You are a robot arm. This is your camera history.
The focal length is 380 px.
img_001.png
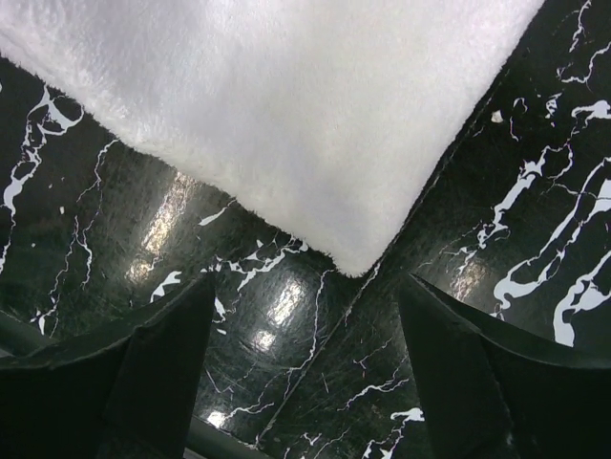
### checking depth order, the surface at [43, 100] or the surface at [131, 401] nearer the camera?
It's the surface at [131, 401].

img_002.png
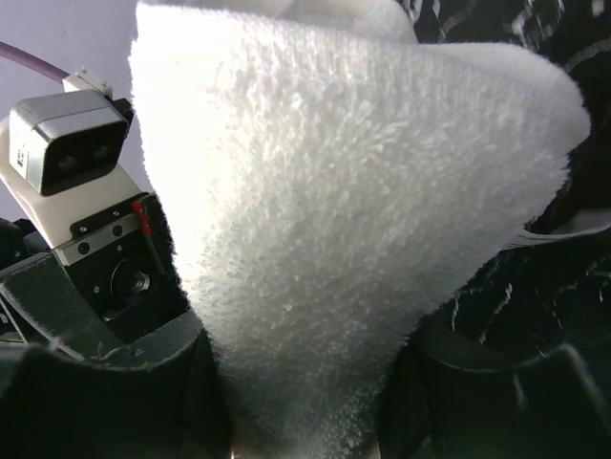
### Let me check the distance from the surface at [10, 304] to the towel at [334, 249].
Just about 15.3 cm.

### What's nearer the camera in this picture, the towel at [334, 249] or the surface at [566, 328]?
The towel at [334, 249] is closest.

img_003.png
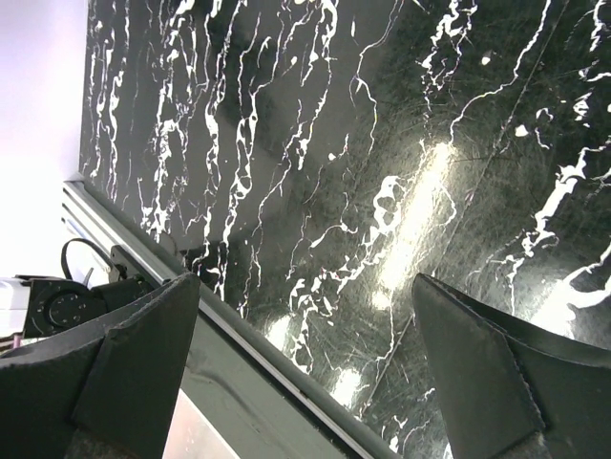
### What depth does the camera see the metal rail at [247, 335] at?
Maybe 40.0 cm.

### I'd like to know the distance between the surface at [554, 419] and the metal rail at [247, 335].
Roughly 36.0 cm in a straight line.

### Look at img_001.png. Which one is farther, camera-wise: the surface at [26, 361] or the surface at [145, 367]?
The surface at [145, 367], I'd say.

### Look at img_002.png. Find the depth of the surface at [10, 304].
It's about 15.1 cm away.

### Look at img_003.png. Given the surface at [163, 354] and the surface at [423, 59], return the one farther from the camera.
The surface at [423, 59] is further.

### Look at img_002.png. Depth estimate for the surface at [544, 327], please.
About 18.5 cm from the camera.

